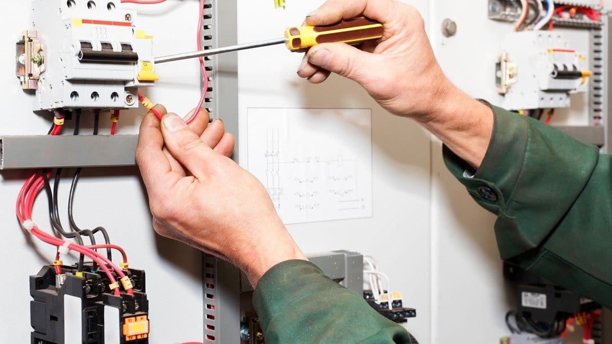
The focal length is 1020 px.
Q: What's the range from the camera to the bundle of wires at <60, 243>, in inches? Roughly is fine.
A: 35 inches from the camera.
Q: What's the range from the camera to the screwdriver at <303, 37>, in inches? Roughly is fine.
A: 35 inches from the camera.
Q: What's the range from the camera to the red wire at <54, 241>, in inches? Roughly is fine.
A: 34 inches from the camera.
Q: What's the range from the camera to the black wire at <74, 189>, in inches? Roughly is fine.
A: 36 inches from the camera.
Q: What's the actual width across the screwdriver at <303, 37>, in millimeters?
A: 20 millimeters wide.
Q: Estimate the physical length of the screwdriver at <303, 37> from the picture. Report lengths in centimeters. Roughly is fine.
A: About 20 centimeters, I think.
